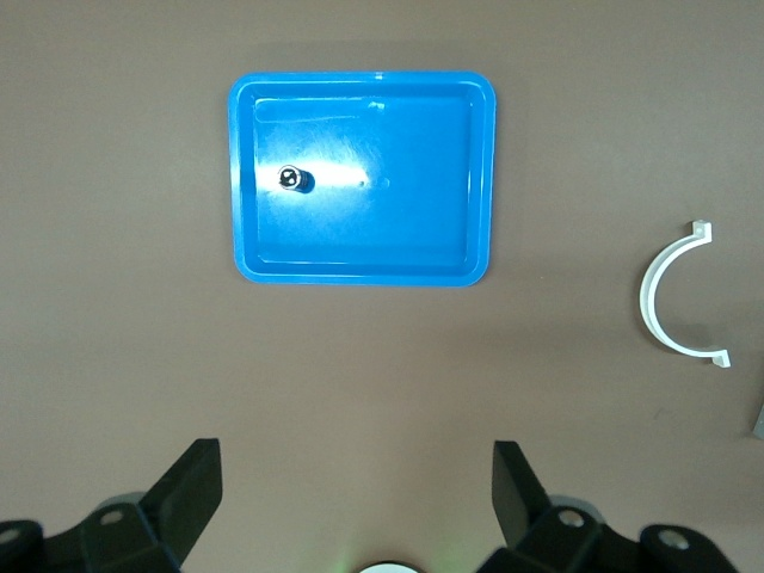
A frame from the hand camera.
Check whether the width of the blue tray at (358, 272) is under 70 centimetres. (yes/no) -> Yes
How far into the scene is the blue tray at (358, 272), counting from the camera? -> 62 centimetres
